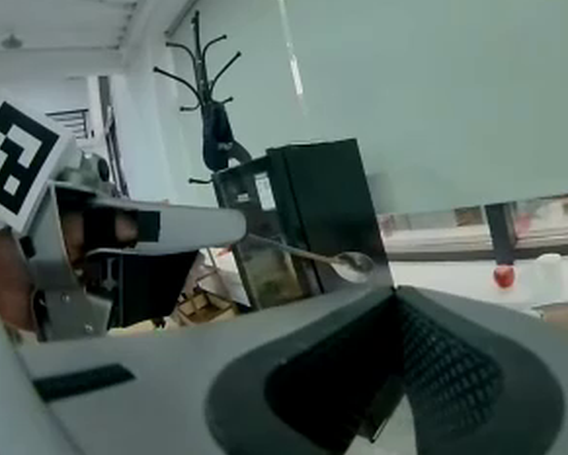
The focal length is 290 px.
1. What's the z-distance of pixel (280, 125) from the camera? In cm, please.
Estimated at 167.5 centimeters.
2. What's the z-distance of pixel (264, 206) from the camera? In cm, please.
Estimated at 91.9 centimeters.
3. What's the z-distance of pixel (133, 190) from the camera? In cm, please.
Estimated at 434.4 centimeters.
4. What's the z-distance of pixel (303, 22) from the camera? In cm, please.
Estimated at 129.5 centimeters.
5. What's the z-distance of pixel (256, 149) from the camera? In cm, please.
Estimated at 193.6 centimeters.
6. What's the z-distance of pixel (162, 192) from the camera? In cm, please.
Estimated at 320.2 centimeters.
